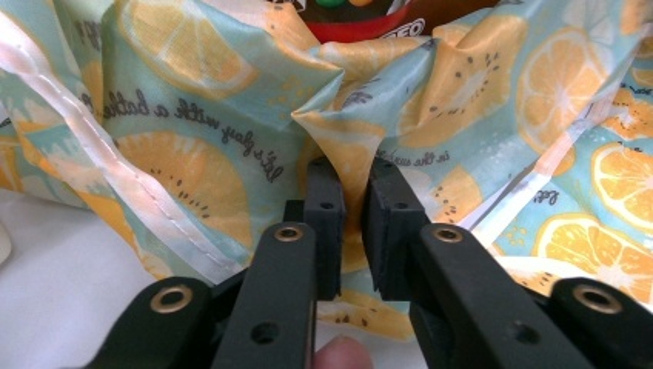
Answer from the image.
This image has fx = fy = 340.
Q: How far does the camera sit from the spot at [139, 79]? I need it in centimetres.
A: 8.6
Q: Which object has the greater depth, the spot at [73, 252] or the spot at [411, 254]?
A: spot at [73, 252]
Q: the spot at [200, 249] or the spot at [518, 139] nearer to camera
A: spot at [200, 249]
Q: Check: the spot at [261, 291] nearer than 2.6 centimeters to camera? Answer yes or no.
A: No
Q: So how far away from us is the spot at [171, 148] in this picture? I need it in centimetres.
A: 9.2
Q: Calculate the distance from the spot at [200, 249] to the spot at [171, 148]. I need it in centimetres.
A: 2.9
